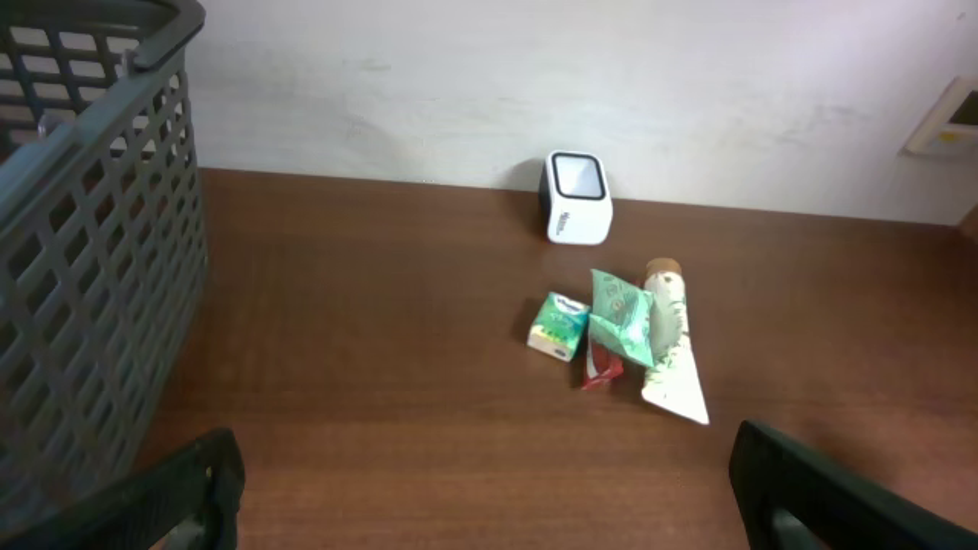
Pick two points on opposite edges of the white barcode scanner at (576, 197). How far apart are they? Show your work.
Actual size ~ 13.4 cm
Opposite edges: (576, 153), (576, 243)
Size in the image = 243 - 153 = 90 px
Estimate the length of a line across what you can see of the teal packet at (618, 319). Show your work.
Actual size ~ 6.0 cm
Opposite edges: (590, 319), (648, 319)
Size in the image = 648 - 590 = 58 px
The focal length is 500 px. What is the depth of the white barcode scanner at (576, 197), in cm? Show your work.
Depth = focal length * actual size / size in the image = 500 * 13.4 / 90 = 74.4 cm
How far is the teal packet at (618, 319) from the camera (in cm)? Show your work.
Depth = focal length * actual size / size in the image = 500 * 6.0 / 58 = 51.7 cm
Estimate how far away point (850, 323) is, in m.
0.681
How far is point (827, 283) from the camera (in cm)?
74.4
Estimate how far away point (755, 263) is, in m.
0.757
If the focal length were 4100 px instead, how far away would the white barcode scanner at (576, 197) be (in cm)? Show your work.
Depth = focal length * actual size / size in the image = 4100 * 13.4 / 90 = 610.4 cm
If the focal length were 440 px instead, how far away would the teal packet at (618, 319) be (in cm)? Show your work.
Depth = focal length * actual size / size in the image = 440 * 6.0 / 58 = 45.5 cm
